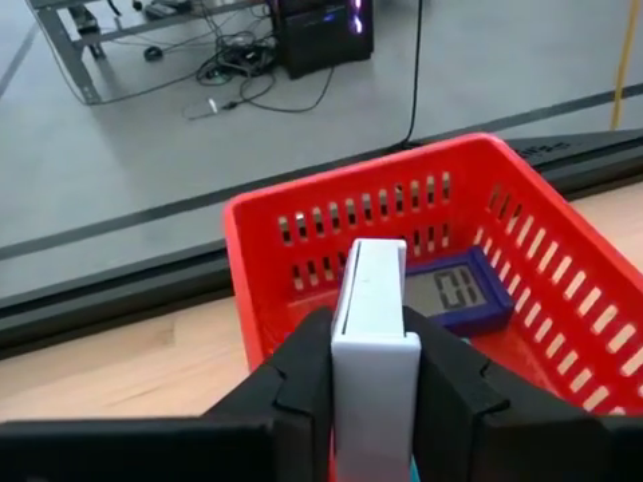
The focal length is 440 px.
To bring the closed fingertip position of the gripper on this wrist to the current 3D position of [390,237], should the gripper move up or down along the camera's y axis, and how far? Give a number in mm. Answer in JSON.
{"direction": "up", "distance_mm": 22}

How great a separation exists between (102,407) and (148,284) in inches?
2.11

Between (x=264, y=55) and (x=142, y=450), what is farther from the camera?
(x=264, y=55)

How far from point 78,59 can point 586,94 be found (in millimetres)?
2608

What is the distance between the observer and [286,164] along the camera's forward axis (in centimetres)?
176.2

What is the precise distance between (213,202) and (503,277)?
1.564 meters

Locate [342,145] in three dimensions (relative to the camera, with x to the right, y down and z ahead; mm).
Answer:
(85, -394, 1794)

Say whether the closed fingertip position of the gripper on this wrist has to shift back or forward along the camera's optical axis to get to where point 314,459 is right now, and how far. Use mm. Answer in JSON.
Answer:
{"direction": "back", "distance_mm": 49}

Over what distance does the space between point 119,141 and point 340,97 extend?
1.071 meters

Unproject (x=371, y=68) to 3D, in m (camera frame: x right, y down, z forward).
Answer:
(0.256, -0.878, 2.220)

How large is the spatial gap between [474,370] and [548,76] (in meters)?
2.215

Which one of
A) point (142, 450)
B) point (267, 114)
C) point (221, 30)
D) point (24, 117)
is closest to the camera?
point (142, 450)

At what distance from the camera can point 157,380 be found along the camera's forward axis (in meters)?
0.181

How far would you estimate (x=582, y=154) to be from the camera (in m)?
0.222

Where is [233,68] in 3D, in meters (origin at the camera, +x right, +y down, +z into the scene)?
(-0.492, -0.964, 2.435)

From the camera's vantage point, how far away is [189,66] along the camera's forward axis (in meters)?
2.578

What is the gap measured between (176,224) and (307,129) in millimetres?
715

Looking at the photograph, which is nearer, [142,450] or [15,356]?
[142,450]

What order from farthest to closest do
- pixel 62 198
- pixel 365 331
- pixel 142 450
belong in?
pixel 62 198, pixel 365 331, pixel 142 450

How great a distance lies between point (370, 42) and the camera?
2.242m

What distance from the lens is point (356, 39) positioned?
87.50 inches

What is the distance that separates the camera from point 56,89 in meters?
2.549

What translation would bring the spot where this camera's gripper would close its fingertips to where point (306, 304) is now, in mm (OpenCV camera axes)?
(-17, 8, 85)

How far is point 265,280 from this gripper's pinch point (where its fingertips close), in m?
0.078

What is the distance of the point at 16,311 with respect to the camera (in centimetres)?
19.3

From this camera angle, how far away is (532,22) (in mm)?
2320

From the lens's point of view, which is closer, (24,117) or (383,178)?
(383,178)
